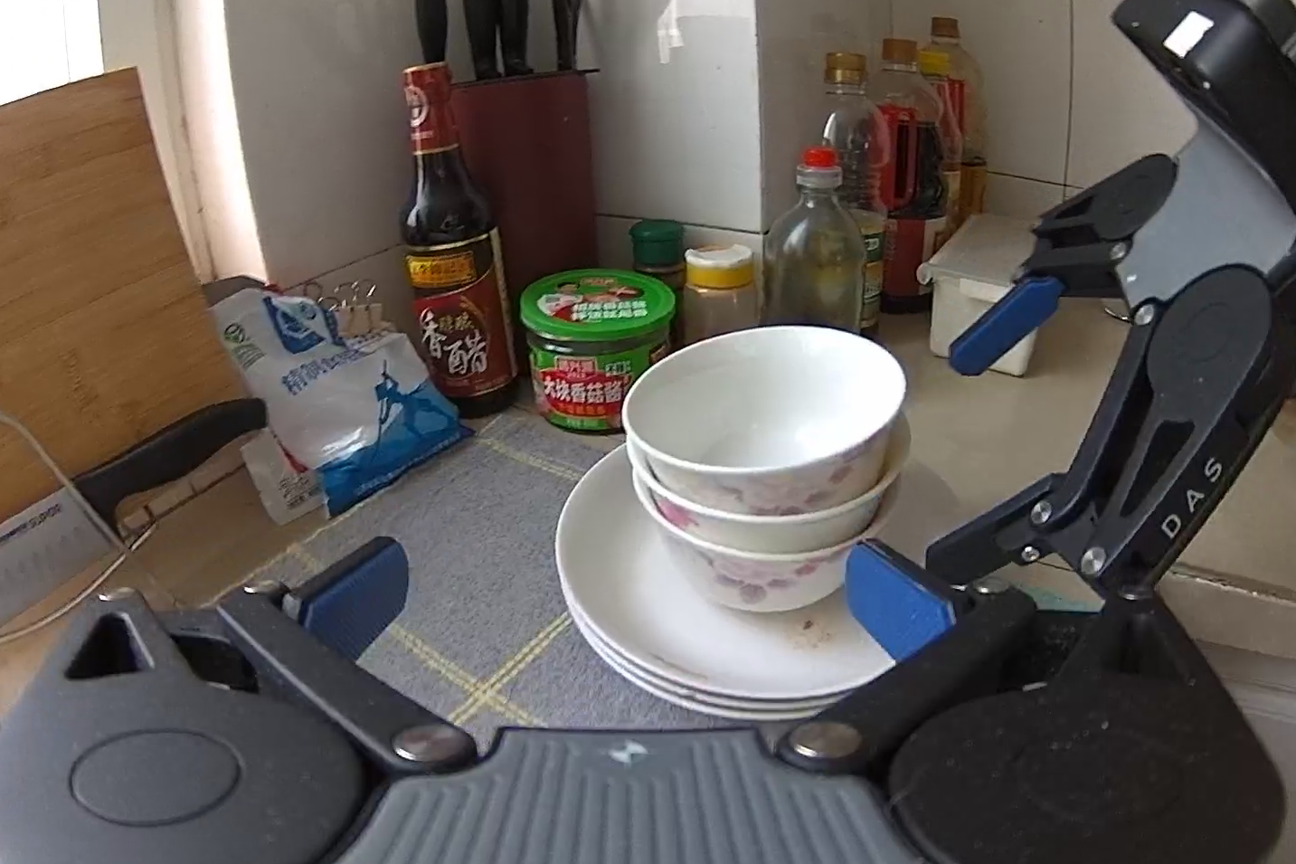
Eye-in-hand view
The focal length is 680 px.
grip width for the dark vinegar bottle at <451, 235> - 6.1 cm
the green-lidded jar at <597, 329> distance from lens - 40.7 cm
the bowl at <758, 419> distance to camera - 29.5 cm
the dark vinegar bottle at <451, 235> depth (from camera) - 41.8 cm
